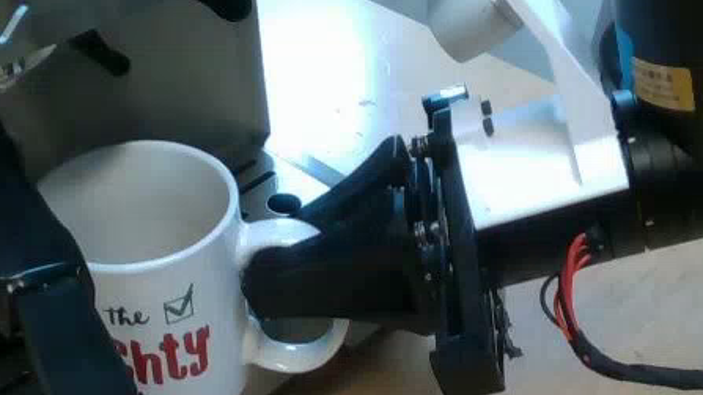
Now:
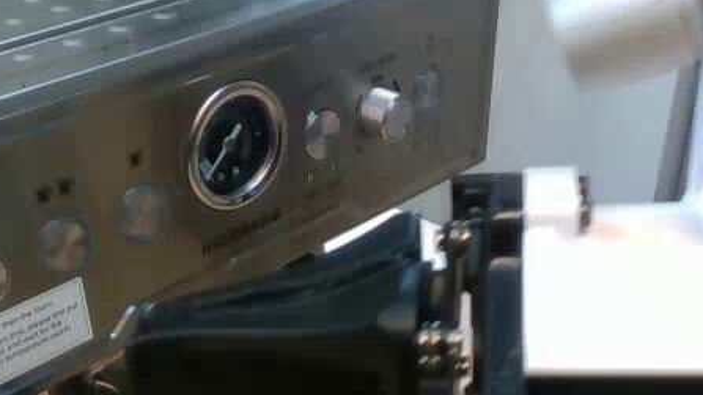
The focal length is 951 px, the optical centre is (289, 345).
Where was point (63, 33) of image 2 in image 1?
out of view
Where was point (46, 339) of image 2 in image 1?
out of view
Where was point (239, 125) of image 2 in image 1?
out of view
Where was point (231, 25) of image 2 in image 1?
out of view
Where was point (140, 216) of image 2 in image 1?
out of view
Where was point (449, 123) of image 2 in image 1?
out of view
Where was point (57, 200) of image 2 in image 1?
out of view
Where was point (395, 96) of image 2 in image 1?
out of view
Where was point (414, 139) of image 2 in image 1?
out of view
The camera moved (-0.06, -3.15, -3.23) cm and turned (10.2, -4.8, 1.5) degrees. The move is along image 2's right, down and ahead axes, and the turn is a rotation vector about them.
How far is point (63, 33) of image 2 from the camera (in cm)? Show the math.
Match in image 1: out of view, so can't triangulate
Estimated depth ≈ 30.3 cm
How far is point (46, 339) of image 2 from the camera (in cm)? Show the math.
Match in image 1: out of view, so can't triangulate
Estimated depth ≈ 30.7 cm
